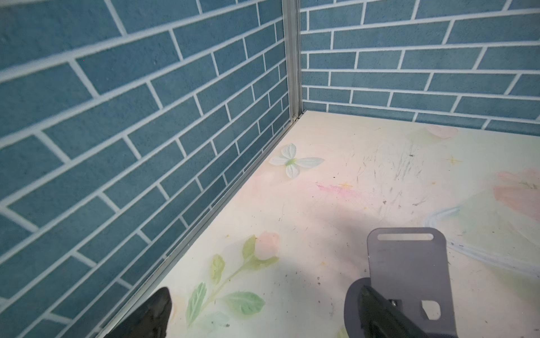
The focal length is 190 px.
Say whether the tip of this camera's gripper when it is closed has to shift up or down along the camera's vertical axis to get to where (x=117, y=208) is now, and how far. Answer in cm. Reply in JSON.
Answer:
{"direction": "up", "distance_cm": 2.1}

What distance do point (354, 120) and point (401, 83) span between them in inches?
4.73

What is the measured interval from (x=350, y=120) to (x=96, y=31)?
502 millimetres

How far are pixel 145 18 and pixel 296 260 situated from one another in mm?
353

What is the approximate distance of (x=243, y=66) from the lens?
15.61 inches

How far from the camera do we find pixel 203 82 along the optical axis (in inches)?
12.83

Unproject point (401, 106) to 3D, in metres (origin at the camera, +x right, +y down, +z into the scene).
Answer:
(0.347, -0.183, 0.474)

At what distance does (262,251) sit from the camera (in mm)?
290

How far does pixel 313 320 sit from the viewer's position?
220mm

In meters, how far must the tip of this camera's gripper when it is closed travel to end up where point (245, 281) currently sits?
0.187

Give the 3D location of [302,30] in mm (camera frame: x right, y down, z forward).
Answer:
(102, -374, 492)

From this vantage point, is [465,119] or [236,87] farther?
[465,119]

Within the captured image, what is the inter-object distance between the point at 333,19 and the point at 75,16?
0.477 m

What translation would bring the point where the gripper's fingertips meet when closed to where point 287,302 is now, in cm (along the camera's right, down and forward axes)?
(3.2, 8.6, 14.4)

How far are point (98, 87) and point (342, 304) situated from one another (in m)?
0.367

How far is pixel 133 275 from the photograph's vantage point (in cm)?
31.4

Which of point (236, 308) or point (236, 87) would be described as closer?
point (236, 308)

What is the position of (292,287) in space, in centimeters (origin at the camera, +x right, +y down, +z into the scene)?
(3.9, 12.5, 24.9)

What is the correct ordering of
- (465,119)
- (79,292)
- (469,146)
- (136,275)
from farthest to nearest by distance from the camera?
(465,119) → (469,146) → (136,275) → (79,292)

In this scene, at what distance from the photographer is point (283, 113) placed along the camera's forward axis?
0.595 metres

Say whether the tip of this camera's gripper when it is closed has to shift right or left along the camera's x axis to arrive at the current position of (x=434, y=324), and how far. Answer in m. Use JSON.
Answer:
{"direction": "right", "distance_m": 0.140}

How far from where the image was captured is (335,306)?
0.226 metres

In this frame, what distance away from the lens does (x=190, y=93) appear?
12.24 inches

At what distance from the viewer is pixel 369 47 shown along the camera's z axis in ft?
1.436

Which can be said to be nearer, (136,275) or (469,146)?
(136,275)

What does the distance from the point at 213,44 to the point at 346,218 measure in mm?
351

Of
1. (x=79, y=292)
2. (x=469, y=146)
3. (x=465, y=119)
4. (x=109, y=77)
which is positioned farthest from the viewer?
(x=465, y=119)
